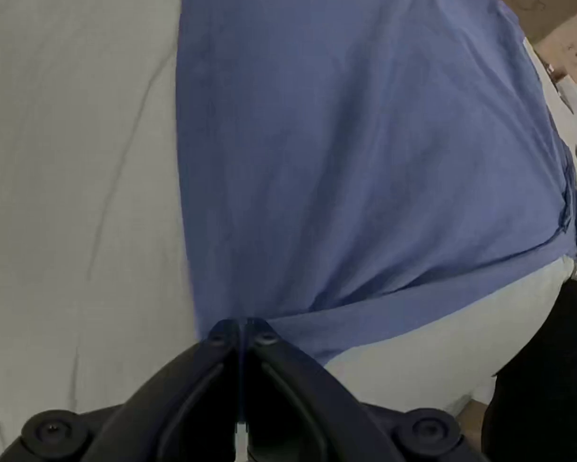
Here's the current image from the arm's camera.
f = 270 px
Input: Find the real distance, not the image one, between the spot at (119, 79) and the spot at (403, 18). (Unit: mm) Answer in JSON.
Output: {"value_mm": 226}
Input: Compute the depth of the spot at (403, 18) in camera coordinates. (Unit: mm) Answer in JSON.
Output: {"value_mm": 170}
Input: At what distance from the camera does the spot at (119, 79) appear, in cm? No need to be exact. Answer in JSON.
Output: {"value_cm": 11}
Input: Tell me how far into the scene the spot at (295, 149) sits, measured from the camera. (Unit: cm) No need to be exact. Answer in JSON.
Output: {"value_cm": 14}
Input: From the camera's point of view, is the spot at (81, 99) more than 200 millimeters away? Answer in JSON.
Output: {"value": false}
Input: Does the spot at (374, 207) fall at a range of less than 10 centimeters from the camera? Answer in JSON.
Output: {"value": false}
